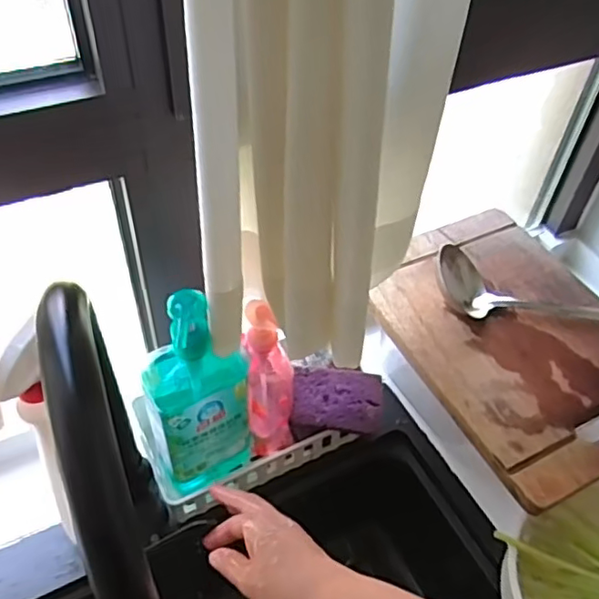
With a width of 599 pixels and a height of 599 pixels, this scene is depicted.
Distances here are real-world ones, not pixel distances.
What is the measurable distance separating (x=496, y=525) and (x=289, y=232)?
43.3cm

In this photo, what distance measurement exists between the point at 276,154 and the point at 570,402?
428 millimetres

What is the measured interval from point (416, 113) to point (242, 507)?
371 mm

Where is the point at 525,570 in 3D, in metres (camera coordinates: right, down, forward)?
(0.236, 0.283, 0.639)

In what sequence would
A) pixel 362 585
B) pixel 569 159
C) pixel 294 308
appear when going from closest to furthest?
pixel 362 585, pixel 294 308, pixel 569 159

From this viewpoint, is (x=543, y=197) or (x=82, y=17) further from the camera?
(x=543, y=197)

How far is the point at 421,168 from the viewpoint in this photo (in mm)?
549

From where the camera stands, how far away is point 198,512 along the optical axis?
654mm

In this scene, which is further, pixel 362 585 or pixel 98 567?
pixel 362 585

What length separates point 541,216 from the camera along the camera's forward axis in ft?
3.103

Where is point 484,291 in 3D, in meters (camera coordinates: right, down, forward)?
(0.226, -0.009, 0.744)

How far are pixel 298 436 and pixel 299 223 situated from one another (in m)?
0.361

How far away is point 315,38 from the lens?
34.5 cm

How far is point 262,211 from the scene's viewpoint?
0.461 m

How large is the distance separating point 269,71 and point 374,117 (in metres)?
0.070

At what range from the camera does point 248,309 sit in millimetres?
581

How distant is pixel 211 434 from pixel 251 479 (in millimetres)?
110

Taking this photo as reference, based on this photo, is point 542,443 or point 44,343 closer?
point 44,343

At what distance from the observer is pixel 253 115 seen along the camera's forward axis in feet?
1.307

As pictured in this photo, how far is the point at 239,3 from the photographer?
351 mm

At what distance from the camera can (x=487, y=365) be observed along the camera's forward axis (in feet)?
2.225

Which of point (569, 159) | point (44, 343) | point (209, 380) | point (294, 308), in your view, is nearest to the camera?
point (44, 343)

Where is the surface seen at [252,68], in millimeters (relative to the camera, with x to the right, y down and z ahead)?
(-29, -142, 377)
